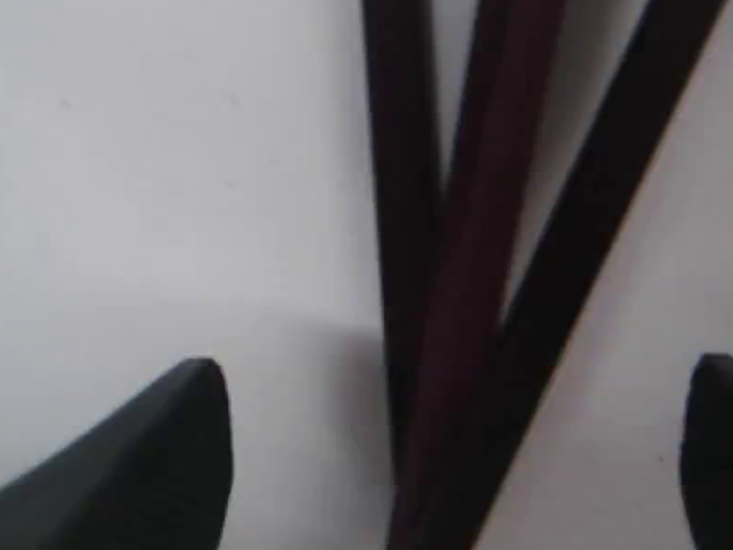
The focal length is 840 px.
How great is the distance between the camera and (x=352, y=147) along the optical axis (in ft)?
0.476

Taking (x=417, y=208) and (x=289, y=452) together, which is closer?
(x=417, y=208)

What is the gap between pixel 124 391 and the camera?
6.95 inches

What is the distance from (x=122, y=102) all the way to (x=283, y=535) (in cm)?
9.9

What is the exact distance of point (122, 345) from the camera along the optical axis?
0.172 meters

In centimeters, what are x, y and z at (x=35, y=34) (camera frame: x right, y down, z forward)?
(-5.6, -4.1, 14.6)

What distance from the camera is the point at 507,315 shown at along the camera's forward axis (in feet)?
0.488

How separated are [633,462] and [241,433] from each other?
8.0 cm

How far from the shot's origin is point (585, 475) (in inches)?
6.79

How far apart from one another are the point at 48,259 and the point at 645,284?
0.366 ft

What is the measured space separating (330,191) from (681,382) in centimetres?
7.7

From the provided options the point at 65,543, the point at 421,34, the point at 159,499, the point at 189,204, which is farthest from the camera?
the point at 189,204

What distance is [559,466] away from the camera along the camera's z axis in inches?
6.78

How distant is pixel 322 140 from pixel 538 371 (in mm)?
58

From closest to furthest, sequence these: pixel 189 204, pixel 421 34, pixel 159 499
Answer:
pixel 159 499
pixel 421 34
pixel 189 204

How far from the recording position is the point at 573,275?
14.6cm

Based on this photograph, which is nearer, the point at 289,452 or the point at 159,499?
the point at 159,499

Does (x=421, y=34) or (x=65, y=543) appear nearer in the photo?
(x=65, y=543)

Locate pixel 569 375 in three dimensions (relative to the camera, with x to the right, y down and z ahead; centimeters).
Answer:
(4.0, 2.0, 16.2)

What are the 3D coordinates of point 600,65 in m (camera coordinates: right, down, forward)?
(0.038, -0.034, 0.133)

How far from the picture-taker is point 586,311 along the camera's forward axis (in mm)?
153

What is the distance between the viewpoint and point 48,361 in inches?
6.95

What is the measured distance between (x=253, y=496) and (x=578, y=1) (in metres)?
0.121
